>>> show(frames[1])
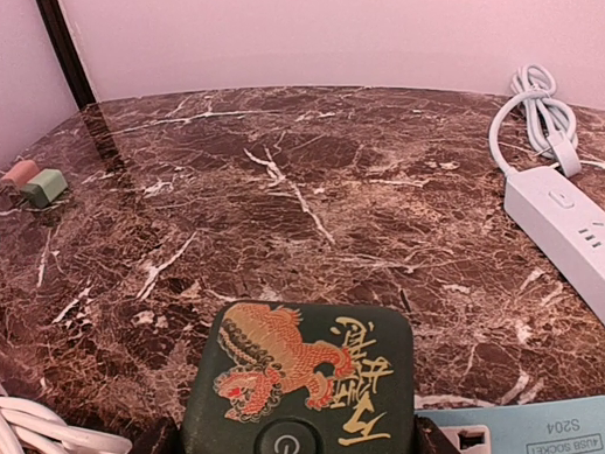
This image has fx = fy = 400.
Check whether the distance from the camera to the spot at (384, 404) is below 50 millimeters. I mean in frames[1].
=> no
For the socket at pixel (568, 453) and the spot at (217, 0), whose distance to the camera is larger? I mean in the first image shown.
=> spot at (217, 0)
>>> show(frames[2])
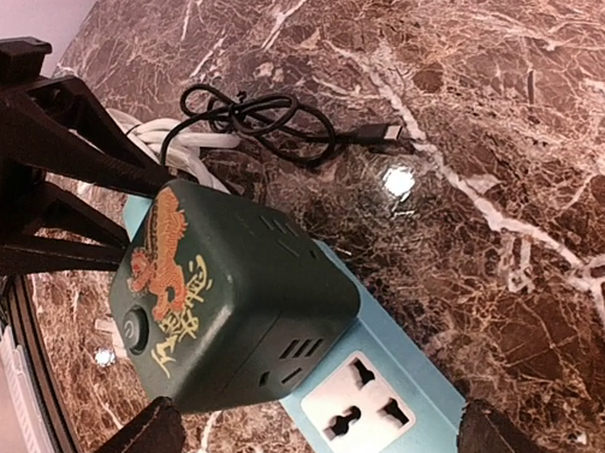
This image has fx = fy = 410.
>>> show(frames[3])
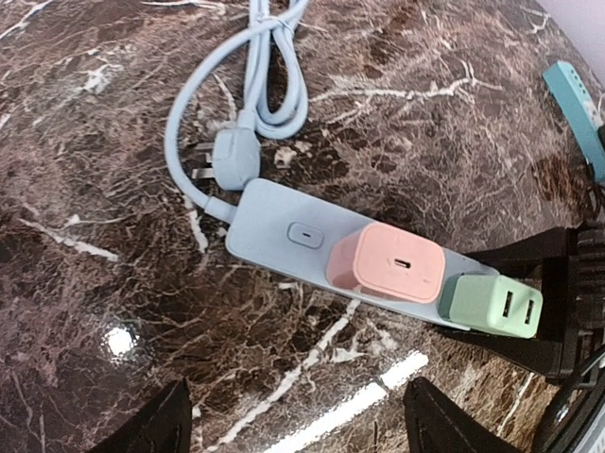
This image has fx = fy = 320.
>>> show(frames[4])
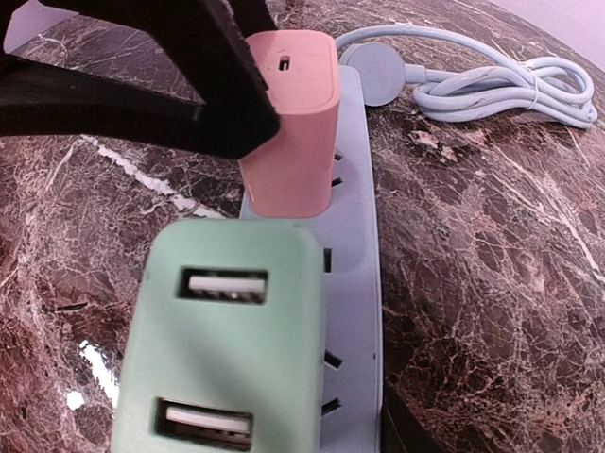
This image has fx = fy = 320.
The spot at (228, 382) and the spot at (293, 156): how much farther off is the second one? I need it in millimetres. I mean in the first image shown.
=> 268
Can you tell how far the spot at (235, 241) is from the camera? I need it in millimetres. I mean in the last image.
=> 43
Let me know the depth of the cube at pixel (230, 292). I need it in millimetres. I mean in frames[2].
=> 96
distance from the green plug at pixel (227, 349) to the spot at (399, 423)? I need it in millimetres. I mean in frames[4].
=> 54
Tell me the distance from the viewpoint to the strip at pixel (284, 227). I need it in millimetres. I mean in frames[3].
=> 162
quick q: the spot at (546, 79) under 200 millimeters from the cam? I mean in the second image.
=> yes
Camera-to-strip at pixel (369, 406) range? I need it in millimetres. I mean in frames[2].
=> 132
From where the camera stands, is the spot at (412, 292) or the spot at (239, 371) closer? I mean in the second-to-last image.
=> spot at (412, 292)
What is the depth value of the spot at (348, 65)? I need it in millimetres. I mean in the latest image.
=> 153
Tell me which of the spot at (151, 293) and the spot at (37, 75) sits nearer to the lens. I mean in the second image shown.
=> spot at (151, 293)
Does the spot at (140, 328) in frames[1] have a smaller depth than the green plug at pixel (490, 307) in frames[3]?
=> no
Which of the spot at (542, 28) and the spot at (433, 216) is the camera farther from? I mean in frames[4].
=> spot at (542, 28)
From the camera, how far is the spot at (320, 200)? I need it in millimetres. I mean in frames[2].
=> 201
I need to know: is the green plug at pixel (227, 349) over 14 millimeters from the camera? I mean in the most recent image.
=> yes
